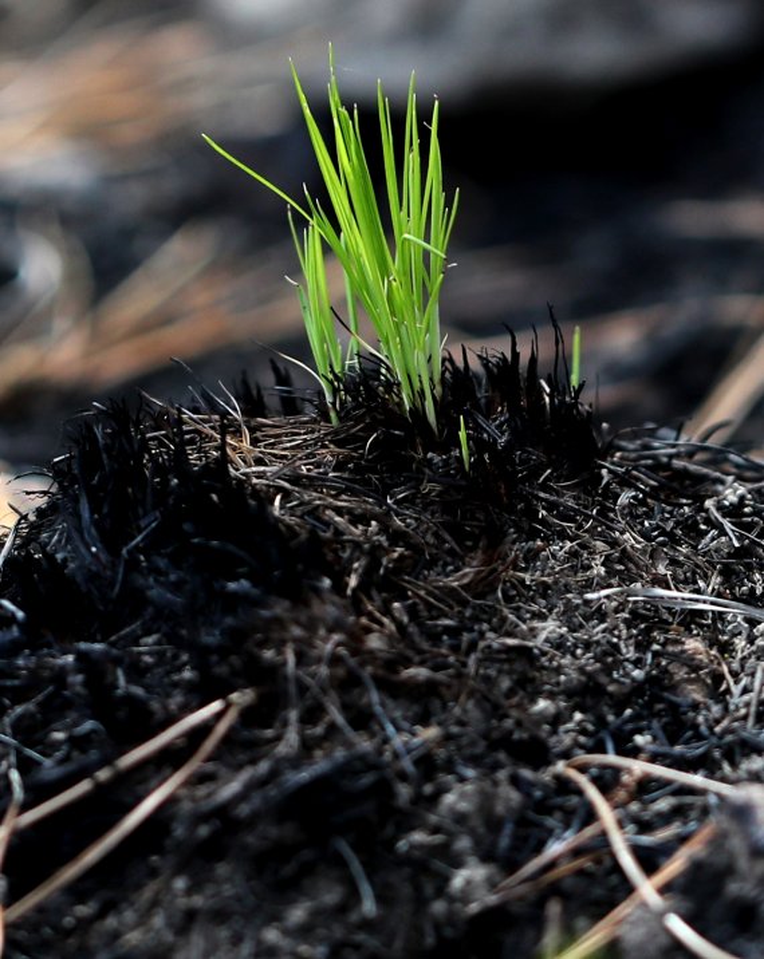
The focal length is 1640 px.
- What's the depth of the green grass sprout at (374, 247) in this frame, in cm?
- ~35.0 cm.
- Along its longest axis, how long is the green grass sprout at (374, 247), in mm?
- ~80 mm.
